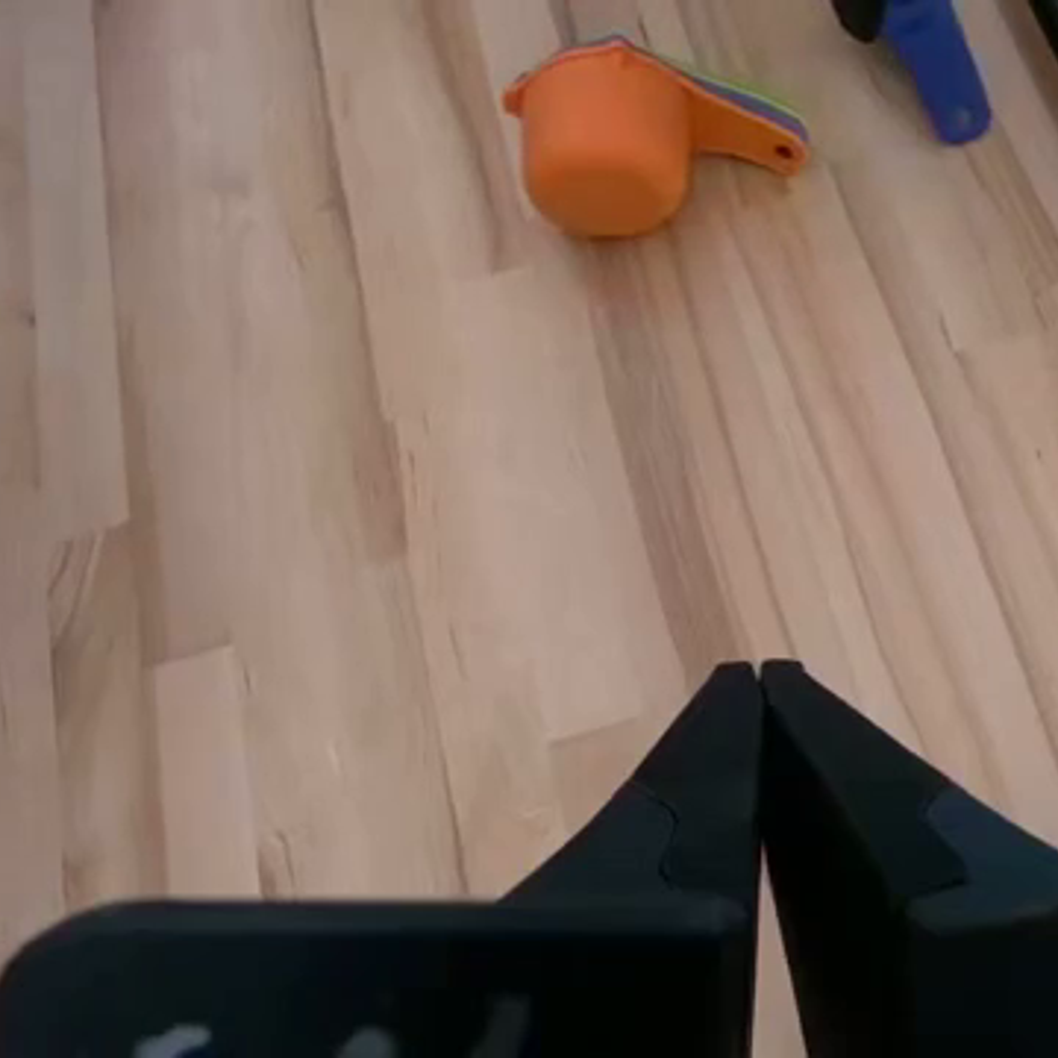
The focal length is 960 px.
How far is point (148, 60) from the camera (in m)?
0.567
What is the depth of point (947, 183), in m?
0.485
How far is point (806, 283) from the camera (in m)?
0.477
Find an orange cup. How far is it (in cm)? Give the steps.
Position in the image: (618, 116)
Edge pixels: (524, 174), (734, 89)
Size in pixels = √((734 − 524)² + (174 − 89)²) = 227 px
Actual size ≈ 11.0 cm
Depth = focal length × actual size / size in pixels = 960 × 11.0 / 227 = 46.5 cm
